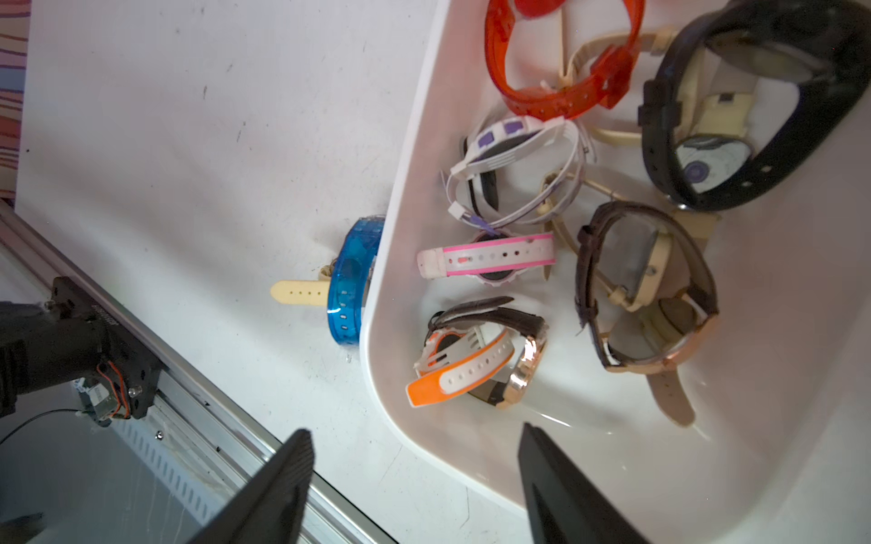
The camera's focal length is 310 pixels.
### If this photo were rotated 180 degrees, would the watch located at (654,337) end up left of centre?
Yes

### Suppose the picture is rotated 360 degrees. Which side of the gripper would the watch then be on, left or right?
Right

